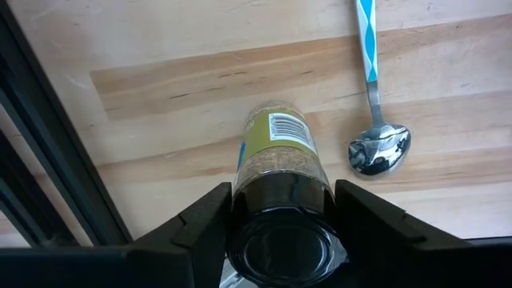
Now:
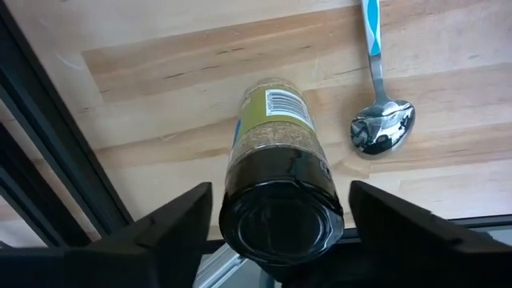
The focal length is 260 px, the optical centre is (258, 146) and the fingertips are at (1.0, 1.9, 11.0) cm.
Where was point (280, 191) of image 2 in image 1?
[284, 217]
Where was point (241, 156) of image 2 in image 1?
[246, 180]
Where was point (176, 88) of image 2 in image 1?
[180, 108]
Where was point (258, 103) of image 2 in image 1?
[262, 127]
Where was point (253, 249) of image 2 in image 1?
[258, 273]
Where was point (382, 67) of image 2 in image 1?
[379, 93]
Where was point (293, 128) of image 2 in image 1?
[296, 153]
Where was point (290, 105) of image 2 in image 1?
[292, 129]
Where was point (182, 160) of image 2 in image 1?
[183, 177]
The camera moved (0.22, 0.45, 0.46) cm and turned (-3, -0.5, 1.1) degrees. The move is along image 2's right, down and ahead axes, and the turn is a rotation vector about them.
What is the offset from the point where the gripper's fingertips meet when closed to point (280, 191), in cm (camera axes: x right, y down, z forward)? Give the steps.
Same point in image 1: (284, 217)
Lens distortion: small
Without the rotation = (284, 217) rotated by (3, 0.5, -1.1) degrees = (287, 202)
Disparity in y = 202 - 191 = 11 px
Pixels from centre = 202 - 146 = 56 px
Depth = (focal length * move down - pixels from centre * move ahead) / disparity = (260 * 0.45 - 56 * 0.46) / 11 = (117 - 25.76) / 11 = 91.24 / 11 = 8.3 cm
Right of the camera = (x - centre x) * depth / focal length = (280 - 258) * 8.3 / 260 = 0.7 cm
Down from the camera = (y - centre y) * depth / focal length = (191 - 146) * 8.3 / 260 = 1.4 cm
From the fingertips = (right, down, depth) - fingertips = (0.7, 1.4, 8.3) - (1.0, 1.9, 11.0) = (-0.3, -0.5, -2.7) cm
Between the fingers? maybe
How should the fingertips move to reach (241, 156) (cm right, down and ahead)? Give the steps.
Same point in image 1: (246, 180)
Lens distortion: small
Without the rotation = (246, 180) rotated by (3, 0.5, -1.1) degrees = (249, 166)
Disparity in y = 166 - 156 = 10 px
Pixels from centre = 166 - 146 = 20 px
Depth = (focal length * move down - pixels from centre * move ahead) / disparity = (260 * 0.45 - 20 * 0.46) / 10 = (117 - 9.2) / 10 = 107.8 / 10 = 10.8 cm
Right of the camera = (x - centre x) * depth / focal length = (241 - 258) * 10.8 / 260 = -0.7 cm
Down from the camera = (y - centre y) * depth / focal length = (156 - 146) * 10.8 / 260 = 0.4 cm
From the fingertips = (right, down, depth) - fingertips = (-0.7, 0.4, 10.8) - (1.0, 1.9, 11.0) = (-1.7, -1.5, -0.2) cm
Between the fingers? maybe
